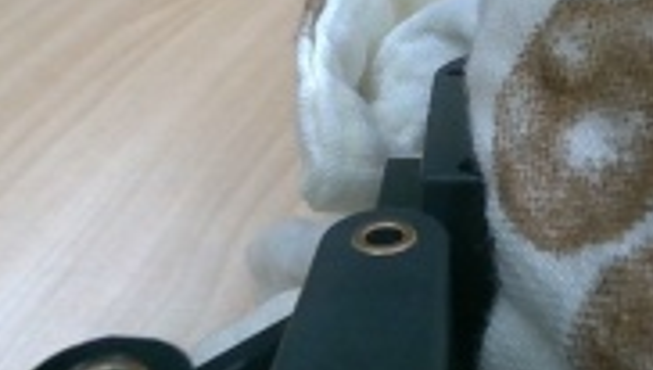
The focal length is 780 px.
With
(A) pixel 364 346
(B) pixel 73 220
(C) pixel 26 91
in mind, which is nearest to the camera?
(A) pixel 364 346

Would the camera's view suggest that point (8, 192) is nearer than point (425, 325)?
No

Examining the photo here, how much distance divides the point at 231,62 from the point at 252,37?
0.069ft

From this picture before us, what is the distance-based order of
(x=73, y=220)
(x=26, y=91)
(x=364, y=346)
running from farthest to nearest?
1. (x=26, y=91)
2. (x=73, y=220)
3. (x=364, y=346)

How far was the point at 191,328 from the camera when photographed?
30.1cm

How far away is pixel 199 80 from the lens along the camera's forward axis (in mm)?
379

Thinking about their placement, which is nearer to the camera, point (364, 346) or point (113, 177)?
point (364, 346)

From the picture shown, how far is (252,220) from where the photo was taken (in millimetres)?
332

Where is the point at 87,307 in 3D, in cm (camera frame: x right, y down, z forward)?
(-8.2, 4.3, 30.4)

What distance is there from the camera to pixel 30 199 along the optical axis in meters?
0.332

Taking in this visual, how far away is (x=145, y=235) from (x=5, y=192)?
0.183ft

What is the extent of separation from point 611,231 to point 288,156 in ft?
0.943

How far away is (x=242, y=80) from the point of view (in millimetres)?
381

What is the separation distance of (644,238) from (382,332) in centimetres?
2.6

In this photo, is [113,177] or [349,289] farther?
[113,177]

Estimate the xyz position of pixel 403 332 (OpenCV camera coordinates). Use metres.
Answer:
(0.006, 0.012, 0.065)

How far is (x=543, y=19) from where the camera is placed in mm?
77

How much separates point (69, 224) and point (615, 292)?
283mm

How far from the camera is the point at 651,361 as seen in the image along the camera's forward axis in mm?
67

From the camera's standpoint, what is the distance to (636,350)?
0.223ft

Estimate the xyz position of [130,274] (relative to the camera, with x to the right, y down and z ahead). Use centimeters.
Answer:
(-7.0, 3.3, 31.3)

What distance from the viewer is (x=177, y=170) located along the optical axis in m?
0.345

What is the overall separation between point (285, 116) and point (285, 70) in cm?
3.1
